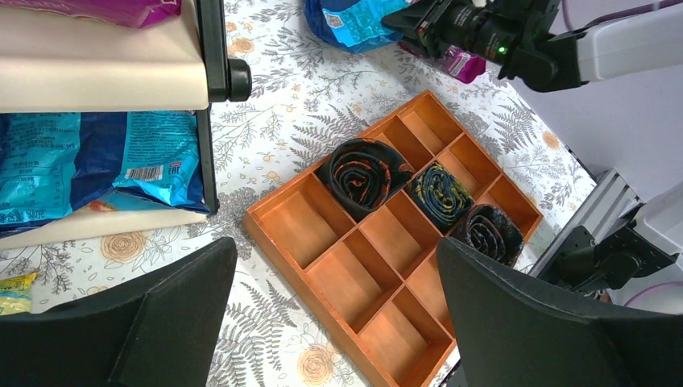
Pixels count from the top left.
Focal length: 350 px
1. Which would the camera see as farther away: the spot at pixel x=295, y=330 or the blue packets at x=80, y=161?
The spot at pixel x=295, y=330.
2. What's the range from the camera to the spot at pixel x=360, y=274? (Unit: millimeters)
About 423 millimeters.
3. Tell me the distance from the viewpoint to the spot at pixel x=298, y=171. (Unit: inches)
About 17.9 inches.
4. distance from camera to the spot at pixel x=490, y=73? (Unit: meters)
About 0.695 meters.
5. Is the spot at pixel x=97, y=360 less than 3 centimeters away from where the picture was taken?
No.
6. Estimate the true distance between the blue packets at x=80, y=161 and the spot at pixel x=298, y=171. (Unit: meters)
About 0.230 meters.
